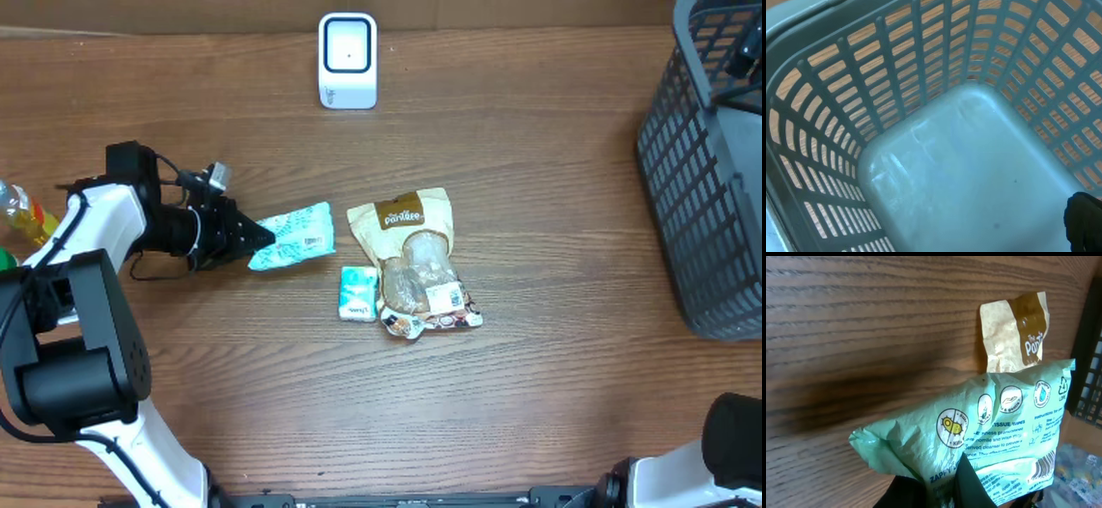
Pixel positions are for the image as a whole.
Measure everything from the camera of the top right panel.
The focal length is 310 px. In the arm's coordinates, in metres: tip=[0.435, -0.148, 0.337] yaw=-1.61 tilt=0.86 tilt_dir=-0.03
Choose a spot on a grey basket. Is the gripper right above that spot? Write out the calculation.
Grey basket: pixel (929, 65)
Going straight down, the gripper lands at: (918, 228)
Gap right in the image ≈ 0.012 m
Gap up in the image ≈ 0.168 m
Image right, in the arm's axes = (cos(yaw), sin(yaw)) = (cos(-1.61), sin(-1.61)) = (-0.039, -0.999)
Image up, in the arm's axes = (-sin(yaw), cos(yaw)) = (0.999, -0.039)
Move = gap right · image right + gap up · image up = 0.012 · (-0.039, -0.999) + 0.168 · (0.999, -0.039) = (0.167, -0.019) m
Target = tip + move = (0.435, -0.148) + (0.167, -0.019) = (0.602, -0.167) m
Distance to move = √(0.167² + (-0.019)²) = 0.168 m
Lined up (within 0.02 m)? 0.168 ≥ 0.02, so no
